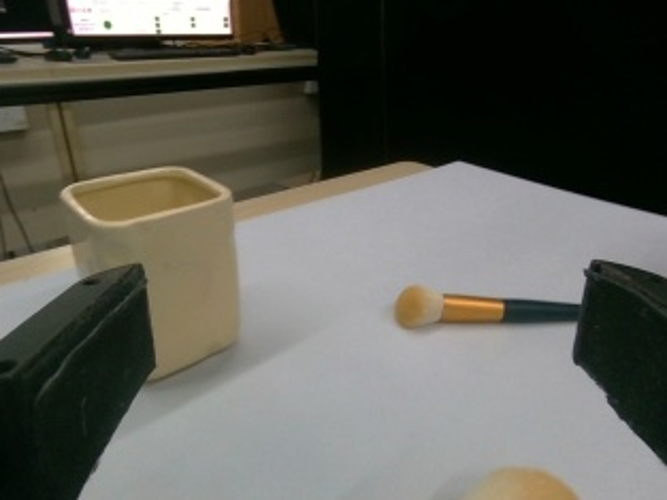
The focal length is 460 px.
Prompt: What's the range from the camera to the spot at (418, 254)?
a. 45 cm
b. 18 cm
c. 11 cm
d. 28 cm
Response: a.

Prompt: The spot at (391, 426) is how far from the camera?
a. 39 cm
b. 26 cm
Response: b.

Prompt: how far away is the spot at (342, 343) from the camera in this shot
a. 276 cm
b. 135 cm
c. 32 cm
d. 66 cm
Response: c.

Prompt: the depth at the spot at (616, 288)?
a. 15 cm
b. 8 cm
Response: b.

